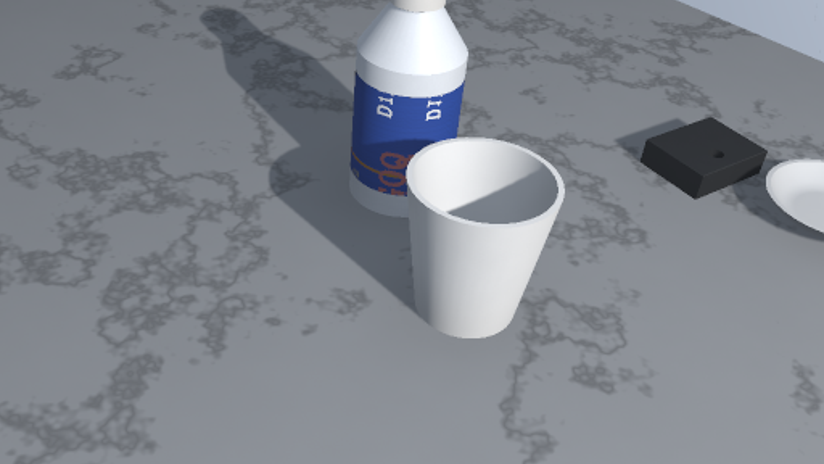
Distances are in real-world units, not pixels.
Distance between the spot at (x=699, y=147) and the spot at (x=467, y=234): 0.25m
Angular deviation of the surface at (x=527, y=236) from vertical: 8°
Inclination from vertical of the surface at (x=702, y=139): 90°
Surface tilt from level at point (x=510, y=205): 81°
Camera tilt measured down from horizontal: 37°
